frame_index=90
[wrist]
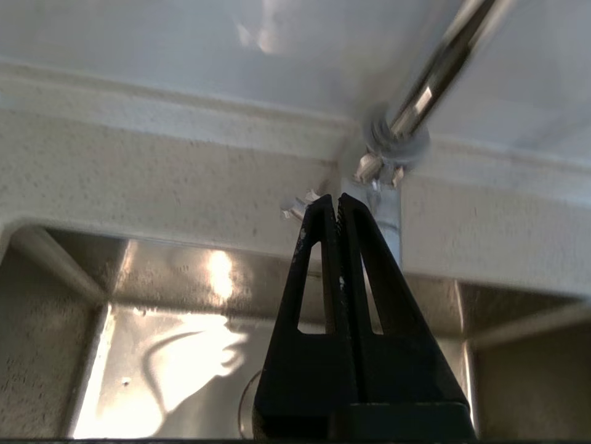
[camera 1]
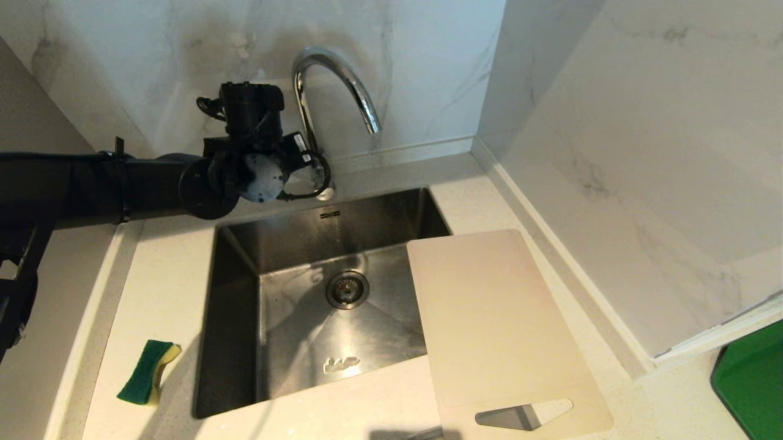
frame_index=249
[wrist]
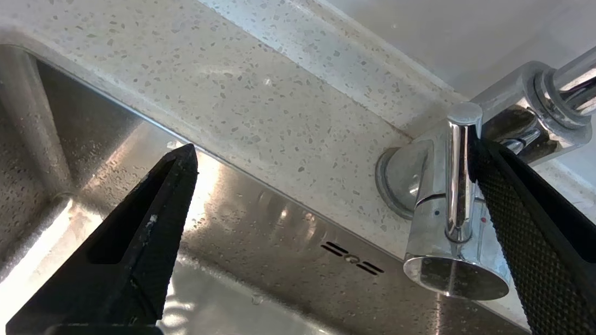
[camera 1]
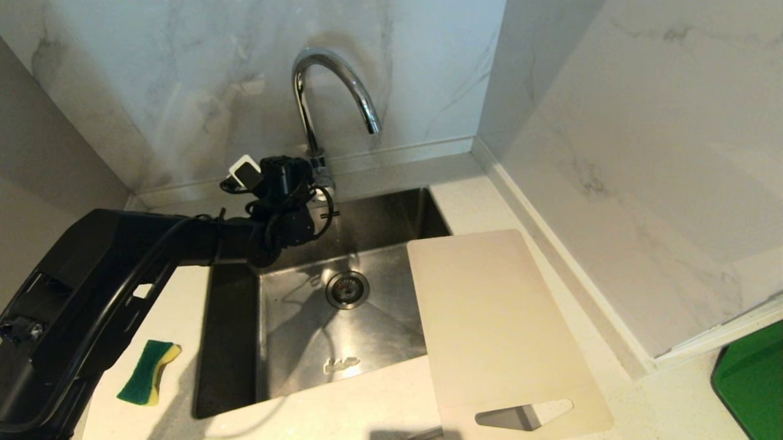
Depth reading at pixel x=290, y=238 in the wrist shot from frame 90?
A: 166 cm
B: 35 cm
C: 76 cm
B
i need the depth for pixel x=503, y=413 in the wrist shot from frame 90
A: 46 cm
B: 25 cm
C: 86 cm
A
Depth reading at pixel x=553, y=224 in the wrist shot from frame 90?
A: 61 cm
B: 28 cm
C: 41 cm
C
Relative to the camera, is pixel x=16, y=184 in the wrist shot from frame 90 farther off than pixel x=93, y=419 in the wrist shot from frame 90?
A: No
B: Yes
A
